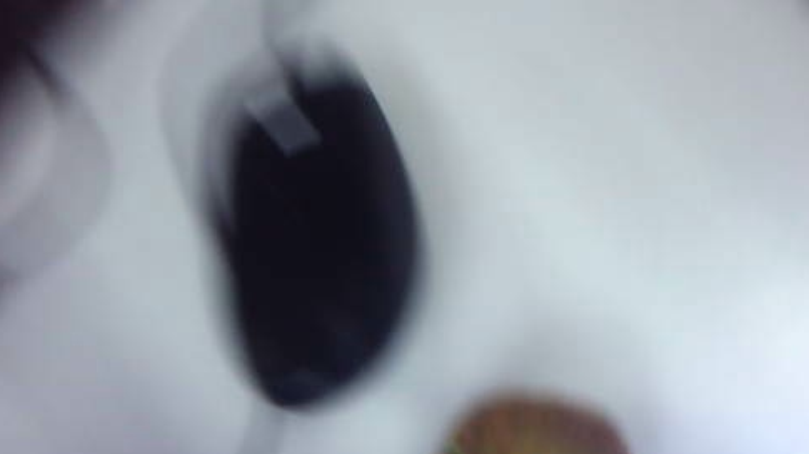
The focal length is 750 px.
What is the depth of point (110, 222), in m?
0.27
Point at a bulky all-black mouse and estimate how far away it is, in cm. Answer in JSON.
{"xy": [316, 222], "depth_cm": 21.8}
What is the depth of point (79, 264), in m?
0.27
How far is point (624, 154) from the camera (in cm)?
24.8
